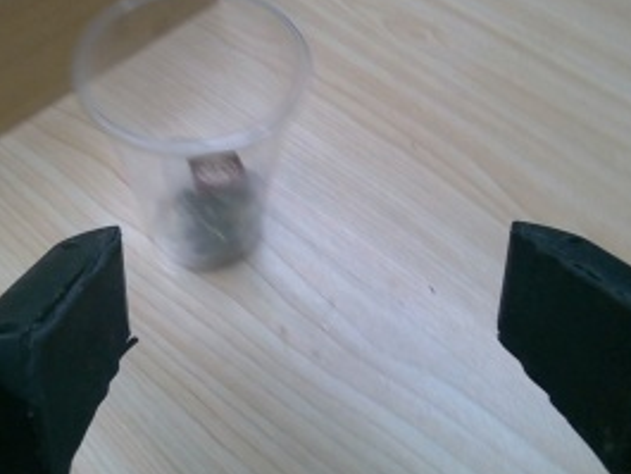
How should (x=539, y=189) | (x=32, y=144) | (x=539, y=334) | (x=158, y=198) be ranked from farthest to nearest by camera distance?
(x=539, y=189) → (x=32, y=144) → (x=158, y=198) → (x=539, y=334)

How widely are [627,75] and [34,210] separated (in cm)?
33.6

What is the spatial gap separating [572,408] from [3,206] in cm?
22.7

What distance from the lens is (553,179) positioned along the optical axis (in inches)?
10.64

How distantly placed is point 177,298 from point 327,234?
0.236 ft

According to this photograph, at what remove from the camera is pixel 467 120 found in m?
0.284

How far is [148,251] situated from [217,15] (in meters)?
0.101

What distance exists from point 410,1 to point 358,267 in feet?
0.644

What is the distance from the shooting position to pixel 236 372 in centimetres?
20.0

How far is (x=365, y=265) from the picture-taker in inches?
9.07

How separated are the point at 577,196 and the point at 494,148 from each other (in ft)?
0.150

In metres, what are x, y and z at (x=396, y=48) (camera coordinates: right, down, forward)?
(0.047, -0.111, 0.305)

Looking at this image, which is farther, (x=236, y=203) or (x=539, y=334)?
(x=236, y=203)

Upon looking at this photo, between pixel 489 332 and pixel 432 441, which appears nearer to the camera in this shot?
pixel 432 441

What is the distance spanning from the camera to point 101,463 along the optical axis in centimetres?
17.8

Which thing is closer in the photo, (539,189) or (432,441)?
(432,441)

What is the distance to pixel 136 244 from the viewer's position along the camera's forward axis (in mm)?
219

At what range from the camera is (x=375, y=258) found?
0.763ft

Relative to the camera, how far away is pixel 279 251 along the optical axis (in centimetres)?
22.8

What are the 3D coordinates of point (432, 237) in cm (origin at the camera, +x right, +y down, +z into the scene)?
(5.3, 0.0, 24.3)

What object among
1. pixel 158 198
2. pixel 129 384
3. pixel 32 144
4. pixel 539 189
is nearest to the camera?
pixel 158 198

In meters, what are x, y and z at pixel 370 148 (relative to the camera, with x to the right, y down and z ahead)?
(0.027, -0.045, 0.264)

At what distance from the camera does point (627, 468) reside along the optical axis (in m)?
0.071
